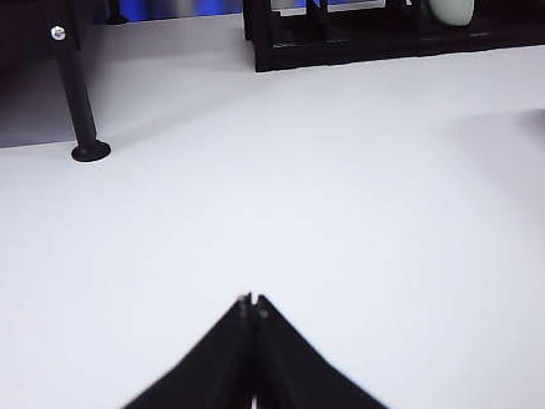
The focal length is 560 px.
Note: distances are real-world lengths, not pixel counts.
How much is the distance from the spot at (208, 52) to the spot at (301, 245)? Looks like 35.5 cm.
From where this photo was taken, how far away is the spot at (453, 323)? Somewhere near 27.5 cm.
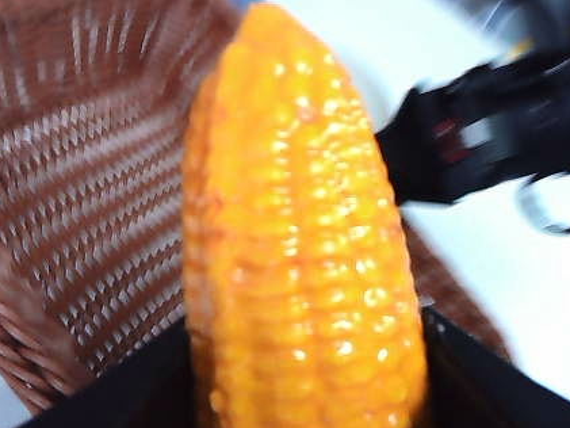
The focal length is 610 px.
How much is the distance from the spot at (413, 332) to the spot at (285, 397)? Looks like 2.6 cm.
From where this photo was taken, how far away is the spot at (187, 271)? Somewhere near 10.8 cm.
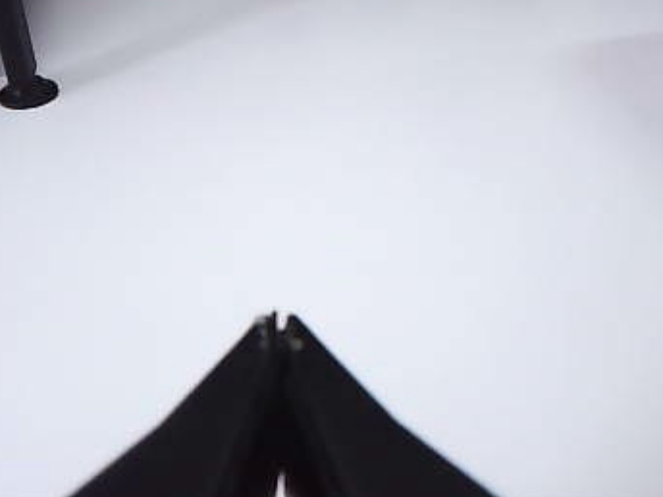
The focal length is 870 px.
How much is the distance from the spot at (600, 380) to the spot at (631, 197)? Looks like 10.1 cm.
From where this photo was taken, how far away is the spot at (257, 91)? Somewhere near 42.1 cm.
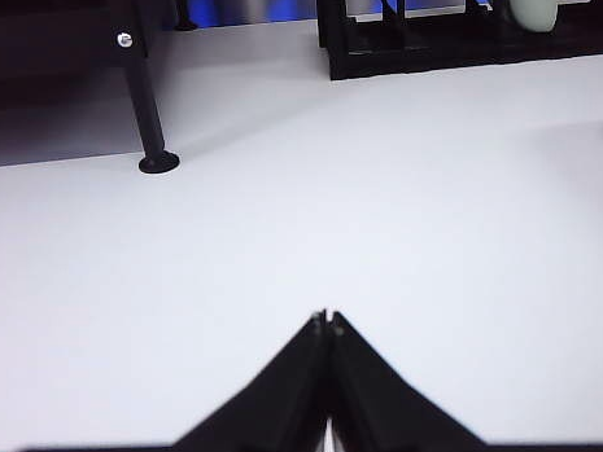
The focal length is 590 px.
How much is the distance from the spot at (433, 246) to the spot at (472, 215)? Looks like 4.1 cm.
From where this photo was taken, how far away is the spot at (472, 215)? Somewhere near 35.5 cm.
